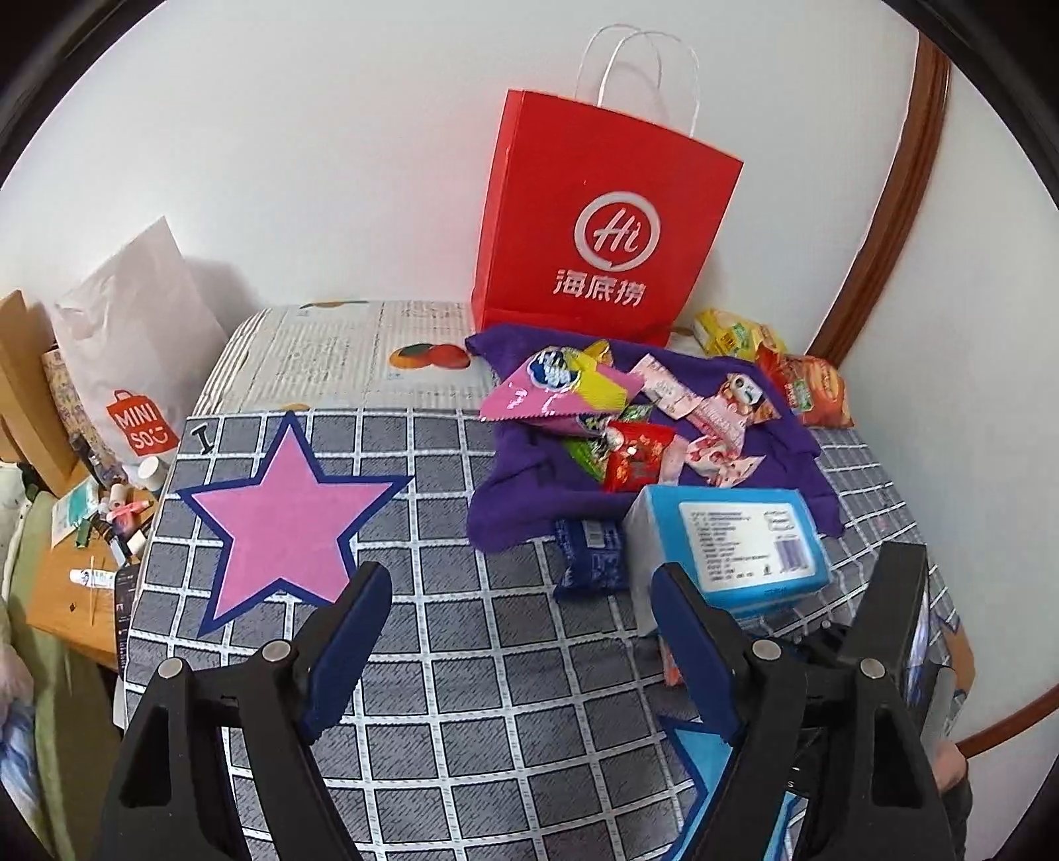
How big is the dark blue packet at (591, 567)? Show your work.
True size ≈ 5.2 cm
Endpoints: (591, 520), (591, 595)
Size in pixels = 595 - 520 = 75 px
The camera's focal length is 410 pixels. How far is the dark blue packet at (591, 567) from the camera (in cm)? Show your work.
Depth = focal length · true size / size in pixels = 410 · 5.2 / 75 = 28.4 cm
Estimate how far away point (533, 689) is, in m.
0.214
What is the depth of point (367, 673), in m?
0.199
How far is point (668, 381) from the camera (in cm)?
40.3
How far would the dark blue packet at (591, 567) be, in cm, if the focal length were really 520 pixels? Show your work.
Depth = focal length · true size / size in pixels = 520 · 5.2 / 75 = 36.1 cm
